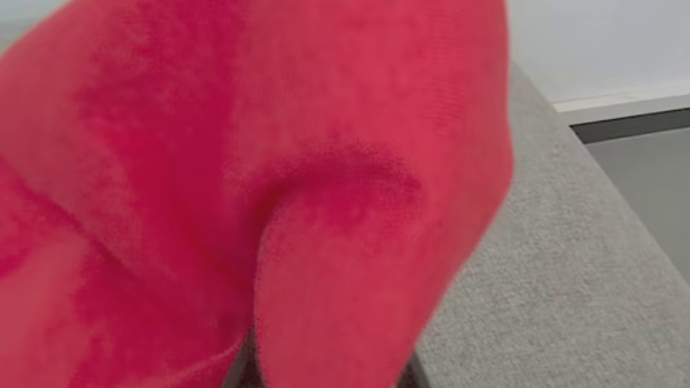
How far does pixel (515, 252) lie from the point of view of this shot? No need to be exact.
0.24 metres
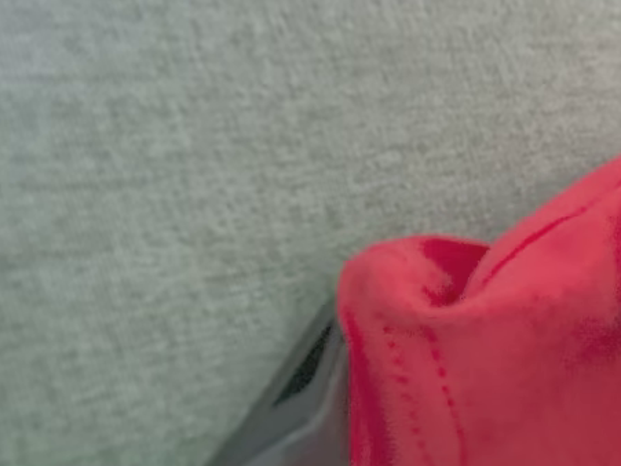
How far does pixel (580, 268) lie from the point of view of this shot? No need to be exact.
0.10 metres
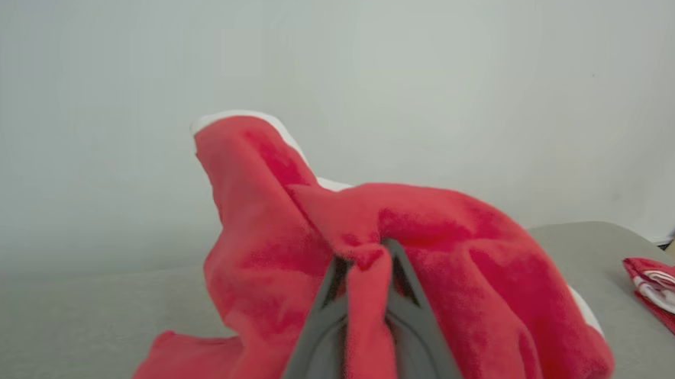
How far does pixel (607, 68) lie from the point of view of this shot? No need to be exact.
0.64 metres
